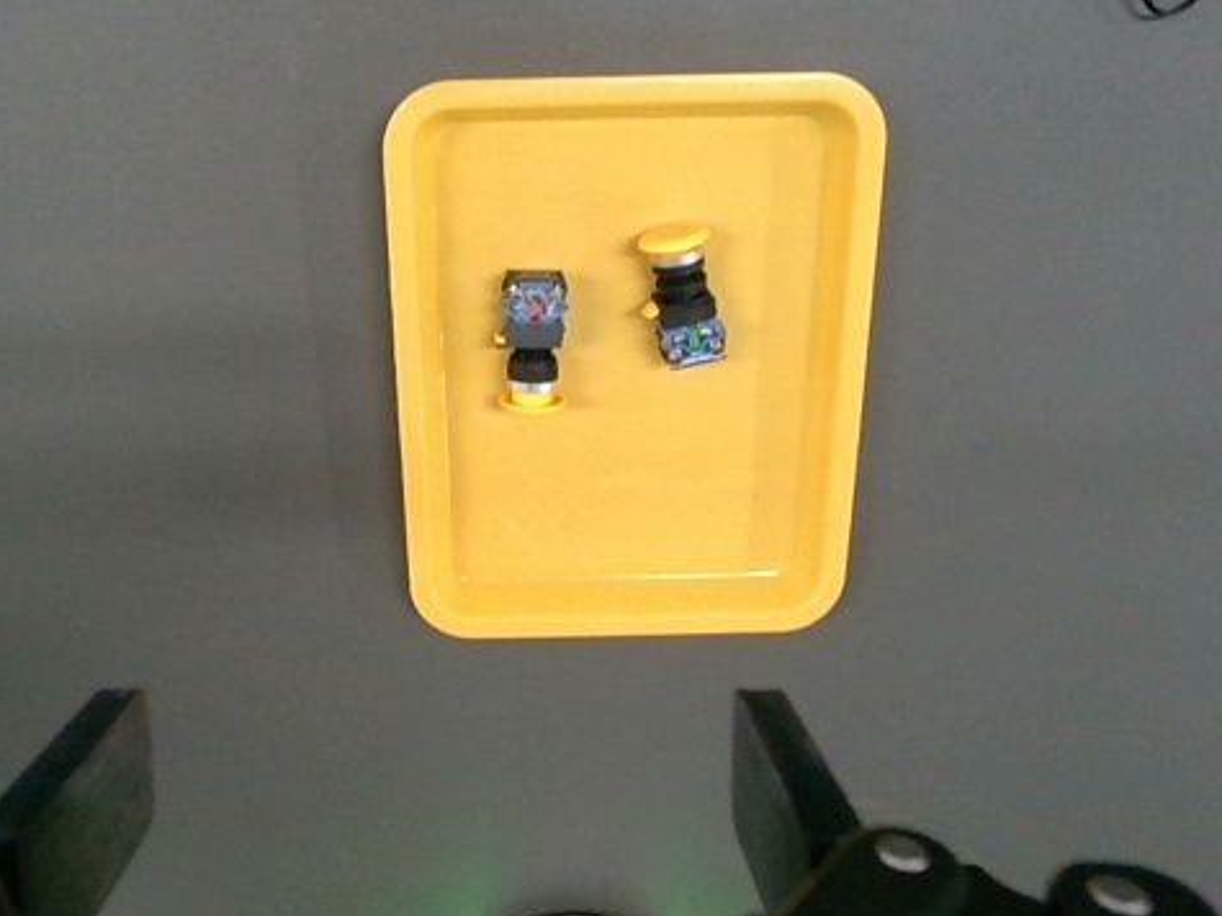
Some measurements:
Width of the tray at (x=677, y=500) please. Round it. -> approx. 0.26 metres
closest to cam between the tray at (x=677, y=500) and the yellow cap at (x=667, y=240)? -> the yellow cap
